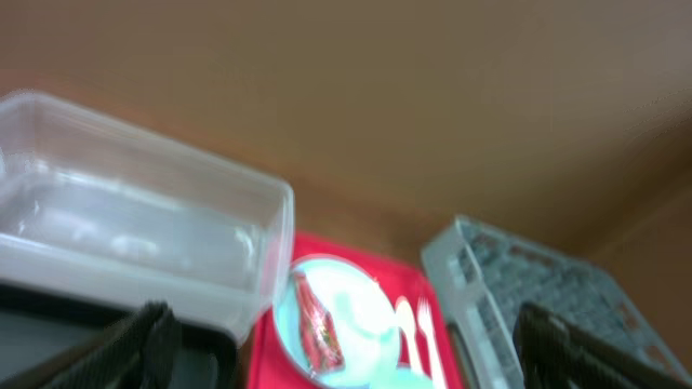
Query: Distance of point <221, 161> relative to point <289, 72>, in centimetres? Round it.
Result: ~21 centimetres
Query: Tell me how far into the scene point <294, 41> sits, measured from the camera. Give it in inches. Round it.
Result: Estimated at 21 inches.
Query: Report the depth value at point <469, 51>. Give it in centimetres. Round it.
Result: Estimated at 58 centimetres.
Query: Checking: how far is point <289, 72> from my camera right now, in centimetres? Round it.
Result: That's 57 centimetres.
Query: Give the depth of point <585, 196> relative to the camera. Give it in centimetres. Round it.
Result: I'd say 84 centimetres.
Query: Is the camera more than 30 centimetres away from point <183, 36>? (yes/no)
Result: yes
